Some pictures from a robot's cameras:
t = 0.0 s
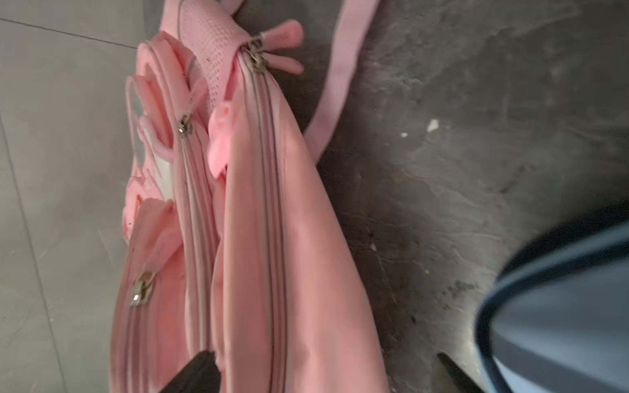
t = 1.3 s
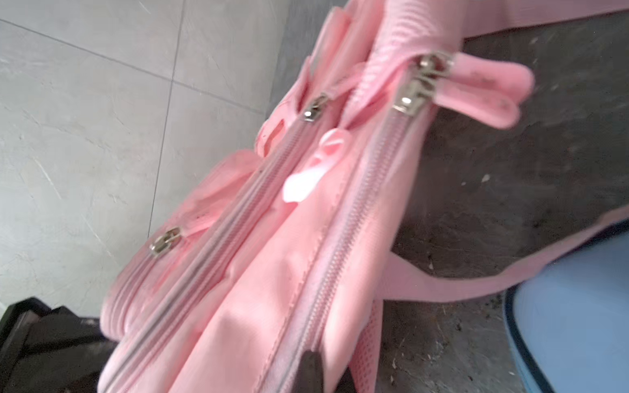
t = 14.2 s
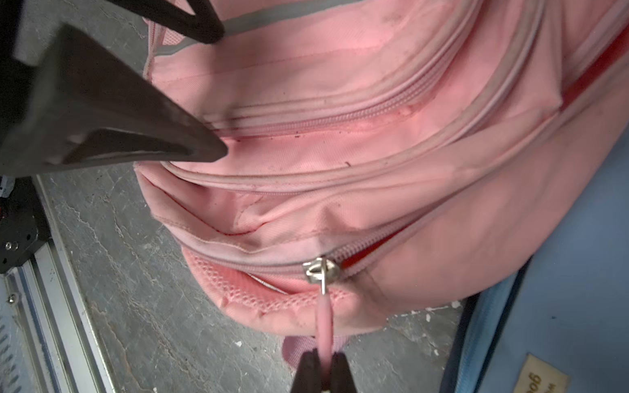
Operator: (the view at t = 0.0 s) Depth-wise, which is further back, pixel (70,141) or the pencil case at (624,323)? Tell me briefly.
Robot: That would be pixel (70,141).
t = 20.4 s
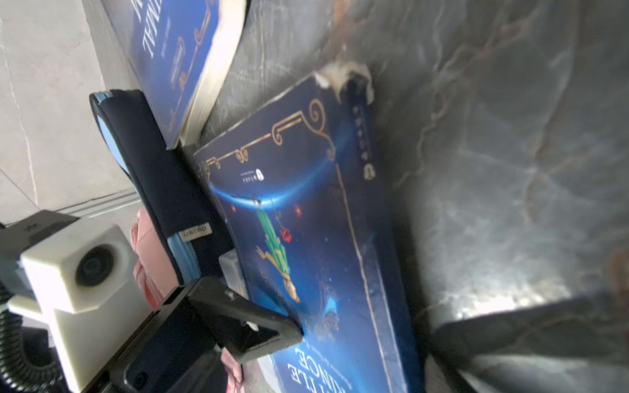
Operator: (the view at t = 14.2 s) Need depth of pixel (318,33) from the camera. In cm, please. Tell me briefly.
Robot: Estimated at 13.7 centimetres.
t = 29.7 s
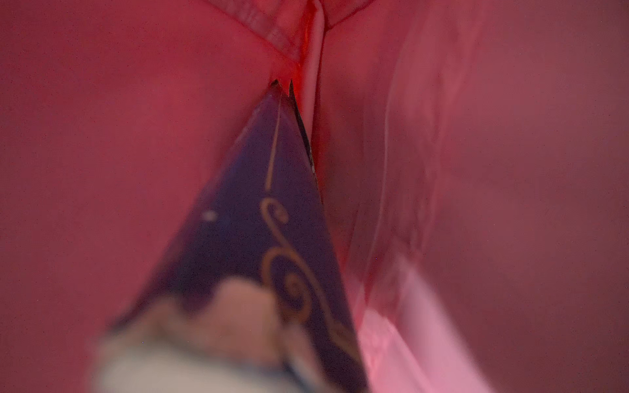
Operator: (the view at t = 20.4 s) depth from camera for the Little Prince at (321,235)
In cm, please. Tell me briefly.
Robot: The Little Prince at (321,235) sits about 10.3 centimetres away.
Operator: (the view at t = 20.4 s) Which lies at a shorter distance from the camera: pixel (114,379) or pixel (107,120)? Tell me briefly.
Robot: Pixel (114,379) is nearer.
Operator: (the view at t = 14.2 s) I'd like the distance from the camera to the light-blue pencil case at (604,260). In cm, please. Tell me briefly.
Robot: The camera is 11.7 centimetres from the light-blue pencil case at (604,260).
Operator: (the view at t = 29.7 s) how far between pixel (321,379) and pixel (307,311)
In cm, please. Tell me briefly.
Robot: Approximately 1.6 centimetres.
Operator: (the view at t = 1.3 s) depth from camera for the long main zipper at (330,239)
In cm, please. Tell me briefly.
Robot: Its depth is about 9.6 centimetres.
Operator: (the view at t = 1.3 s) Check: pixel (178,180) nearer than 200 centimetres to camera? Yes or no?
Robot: yes
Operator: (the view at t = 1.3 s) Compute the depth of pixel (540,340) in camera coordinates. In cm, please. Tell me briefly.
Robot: I'd estimate 12.4 centimetres.
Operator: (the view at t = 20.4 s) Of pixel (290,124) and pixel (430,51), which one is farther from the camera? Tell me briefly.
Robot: The more distant is pixel (290,124).
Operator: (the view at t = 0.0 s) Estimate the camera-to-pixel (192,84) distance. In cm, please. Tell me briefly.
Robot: It's roughly 21.1 centimetres from the lens.
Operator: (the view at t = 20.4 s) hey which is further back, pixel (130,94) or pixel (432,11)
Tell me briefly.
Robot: Pixel (130,94) sits farther back.
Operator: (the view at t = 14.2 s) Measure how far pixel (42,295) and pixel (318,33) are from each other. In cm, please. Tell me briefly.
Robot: About 37.5 centimetres apart.
